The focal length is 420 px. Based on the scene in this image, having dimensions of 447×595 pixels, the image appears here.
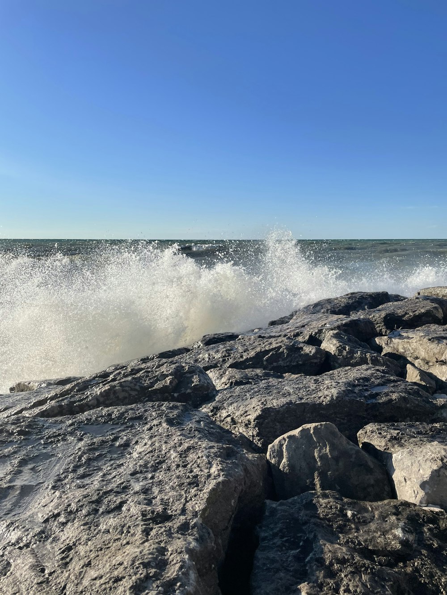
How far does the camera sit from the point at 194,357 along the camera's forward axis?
14.8ft

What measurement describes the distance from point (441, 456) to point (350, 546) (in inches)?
27.0

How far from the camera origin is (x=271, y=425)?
8.92 feet

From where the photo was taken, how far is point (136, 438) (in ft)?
7.93

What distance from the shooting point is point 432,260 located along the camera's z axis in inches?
909

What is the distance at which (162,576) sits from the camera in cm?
141

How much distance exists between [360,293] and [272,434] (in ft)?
15.9

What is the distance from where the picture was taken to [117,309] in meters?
7.89

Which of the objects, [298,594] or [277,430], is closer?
[298,594]

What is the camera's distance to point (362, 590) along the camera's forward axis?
1.53m

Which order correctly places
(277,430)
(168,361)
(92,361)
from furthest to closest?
(92,361), (168,361), (277,430)

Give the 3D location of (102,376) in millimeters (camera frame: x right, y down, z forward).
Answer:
(-1039, 680, 3607)

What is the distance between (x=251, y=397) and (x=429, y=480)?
1.33 metres

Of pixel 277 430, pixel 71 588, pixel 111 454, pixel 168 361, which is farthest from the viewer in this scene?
pixel 168 361

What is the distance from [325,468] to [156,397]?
1.44 metres

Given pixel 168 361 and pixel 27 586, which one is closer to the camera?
pixel 27 586

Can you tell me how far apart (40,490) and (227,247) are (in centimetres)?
3249

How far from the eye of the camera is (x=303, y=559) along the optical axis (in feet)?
5.65

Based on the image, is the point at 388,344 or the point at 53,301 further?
the point at 53,301

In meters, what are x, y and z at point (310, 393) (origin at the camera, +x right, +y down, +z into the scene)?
(0.63, 0.69, 3.01)

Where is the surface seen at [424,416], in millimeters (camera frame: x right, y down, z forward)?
(1364, 807, 2850)

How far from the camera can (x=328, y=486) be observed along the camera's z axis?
2.22 m

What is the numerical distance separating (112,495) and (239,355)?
253cm
